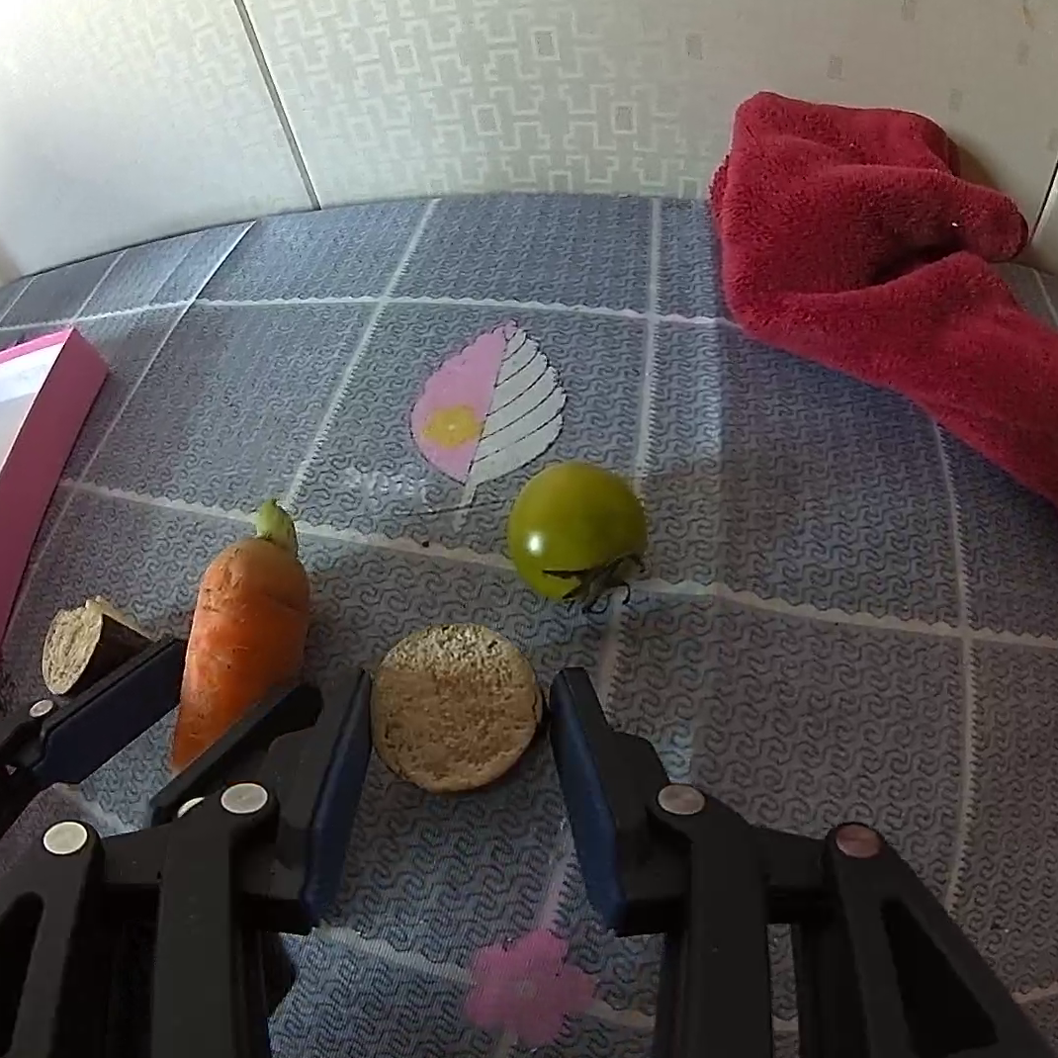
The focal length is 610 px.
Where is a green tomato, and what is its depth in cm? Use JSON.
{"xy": [577, 539], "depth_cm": 13.1}
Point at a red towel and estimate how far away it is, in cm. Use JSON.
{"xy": [968, 346], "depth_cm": 12.6}
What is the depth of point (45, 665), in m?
0.15
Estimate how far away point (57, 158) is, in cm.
26.9
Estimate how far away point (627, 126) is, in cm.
22.0
